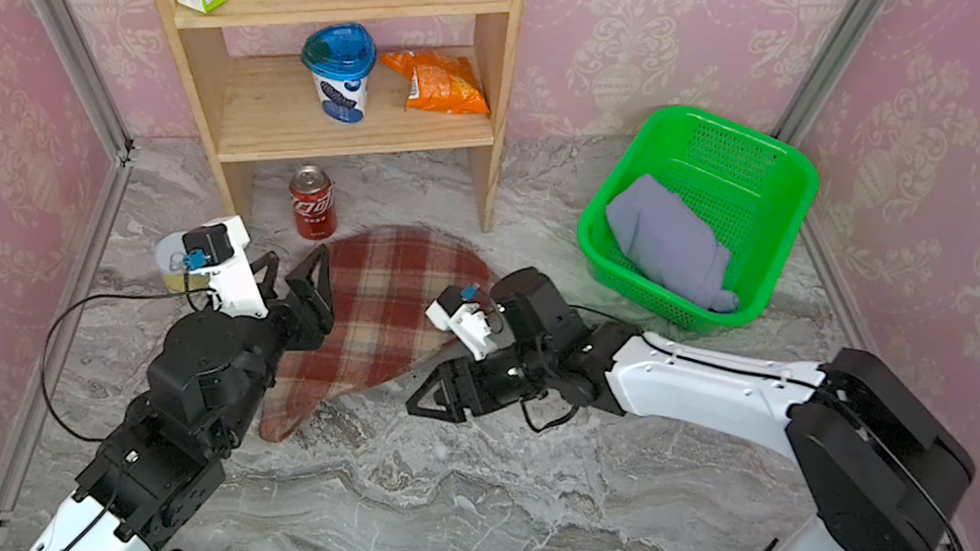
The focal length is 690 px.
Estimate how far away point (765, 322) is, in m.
1.004
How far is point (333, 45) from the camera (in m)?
0.908
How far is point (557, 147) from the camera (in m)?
1.229
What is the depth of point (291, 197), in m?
1.028
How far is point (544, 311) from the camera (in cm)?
69.3
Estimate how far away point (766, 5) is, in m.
1.050
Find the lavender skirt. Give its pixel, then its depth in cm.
(668, 241), 99.6 cm
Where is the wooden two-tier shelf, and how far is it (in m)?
(250, 111), 0.973 m
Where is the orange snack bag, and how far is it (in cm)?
(438, 83), 91.8 cm
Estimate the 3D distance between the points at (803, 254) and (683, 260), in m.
0.240
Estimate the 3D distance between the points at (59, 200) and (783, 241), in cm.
107.4
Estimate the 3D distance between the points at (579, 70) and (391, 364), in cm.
57.3
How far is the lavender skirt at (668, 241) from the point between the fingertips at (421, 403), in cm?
43.6
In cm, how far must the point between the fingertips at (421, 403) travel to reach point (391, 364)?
10.7
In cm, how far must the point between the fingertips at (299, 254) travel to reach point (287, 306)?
11.6
